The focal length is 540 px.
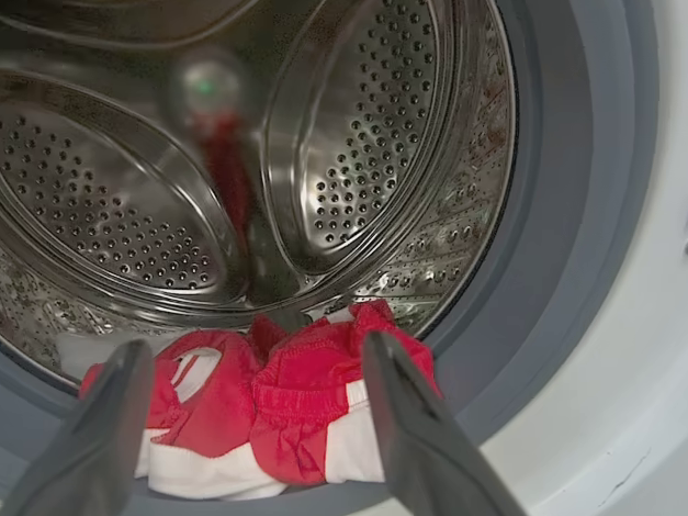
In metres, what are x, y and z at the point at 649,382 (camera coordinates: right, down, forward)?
(0.140, 0.058, 0.266)

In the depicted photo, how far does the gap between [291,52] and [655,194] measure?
329mm

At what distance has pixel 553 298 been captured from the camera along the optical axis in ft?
0.763

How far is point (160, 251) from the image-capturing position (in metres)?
0.505

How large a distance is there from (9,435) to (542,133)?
0.253 meters

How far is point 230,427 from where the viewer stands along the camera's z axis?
26.3 centimetres

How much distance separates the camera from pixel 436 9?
1.543 feet

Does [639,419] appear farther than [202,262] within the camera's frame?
No

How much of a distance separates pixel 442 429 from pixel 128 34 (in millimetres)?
439

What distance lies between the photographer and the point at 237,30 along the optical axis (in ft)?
1.447

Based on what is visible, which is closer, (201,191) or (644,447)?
(644,447)

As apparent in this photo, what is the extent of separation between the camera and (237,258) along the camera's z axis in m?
0.544

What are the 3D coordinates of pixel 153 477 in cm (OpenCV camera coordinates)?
(-9.0, 10.4, 24.4)

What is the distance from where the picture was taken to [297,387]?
0.284 meters

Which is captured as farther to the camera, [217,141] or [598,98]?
[217,141]

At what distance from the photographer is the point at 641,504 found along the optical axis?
11.22 inches

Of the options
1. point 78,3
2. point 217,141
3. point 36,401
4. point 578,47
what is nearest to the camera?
point 578,47

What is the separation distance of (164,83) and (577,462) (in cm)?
41.1

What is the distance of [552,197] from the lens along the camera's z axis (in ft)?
0.747

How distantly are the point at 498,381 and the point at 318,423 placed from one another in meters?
0.085

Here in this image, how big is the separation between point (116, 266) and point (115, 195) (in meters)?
0.067

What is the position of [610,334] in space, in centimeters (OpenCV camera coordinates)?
(11.4, 3.3, 24.9)

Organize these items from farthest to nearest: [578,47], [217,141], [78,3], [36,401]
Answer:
[217,141]
[78,3]
[36,401]
[578,47]
